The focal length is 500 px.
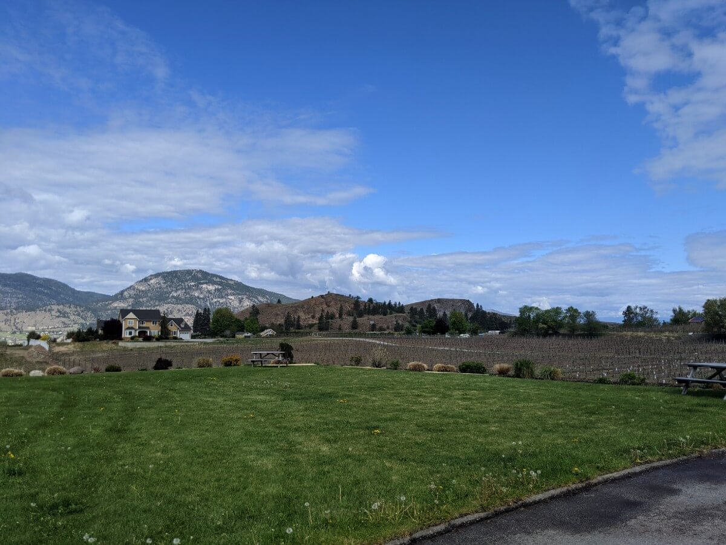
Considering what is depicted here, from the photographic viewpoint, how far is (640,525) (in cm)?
661

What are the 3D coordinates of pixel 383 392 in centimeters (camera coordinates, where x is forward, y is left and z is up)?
(1941, -81, -464)

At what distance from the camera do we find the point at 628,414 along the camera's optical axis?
45.6ft

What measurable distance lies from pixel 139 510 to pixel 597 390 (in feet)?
54.9

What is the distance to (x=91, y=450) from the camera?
35.6 ft

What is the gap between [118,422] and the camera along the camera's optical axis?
46.0 feet

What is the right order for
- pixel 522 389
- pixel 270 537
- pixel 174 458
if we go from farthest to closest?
pixel 522 389 → pixel 174 458 → pixel 270 537

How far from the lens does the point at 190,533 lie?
6.51 m

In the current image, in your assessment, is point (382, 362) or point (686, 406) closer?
point (686, 406)

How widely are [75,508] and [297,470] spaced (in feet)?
11.5

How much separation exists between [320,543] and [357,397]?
39.6ft

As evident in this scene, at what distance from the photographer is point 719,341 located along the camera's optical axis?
62062mm

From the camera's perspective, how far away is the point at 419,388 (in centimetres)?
2056

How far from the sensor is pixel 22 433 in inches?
495

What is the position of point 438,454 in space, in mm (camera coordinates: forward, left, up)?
(10078, -1510, -3644)

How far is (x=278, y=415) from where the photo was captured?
48.4ft

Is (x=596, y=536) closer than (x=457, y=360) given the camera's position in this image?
Yes

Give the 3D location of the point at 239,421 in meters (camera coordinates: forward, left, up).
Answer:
(13.94, 3.41, -4.12)

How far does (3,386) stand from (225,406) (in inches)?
564

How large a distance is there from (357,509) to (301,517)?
79 cm

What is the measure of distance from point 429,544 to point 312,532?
1.47 metres

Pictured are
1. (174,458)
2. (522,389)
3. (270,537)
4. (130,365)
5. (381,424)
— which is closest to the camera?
(270,537)

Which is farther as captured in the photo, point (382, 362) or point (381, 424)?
point (382, 362)
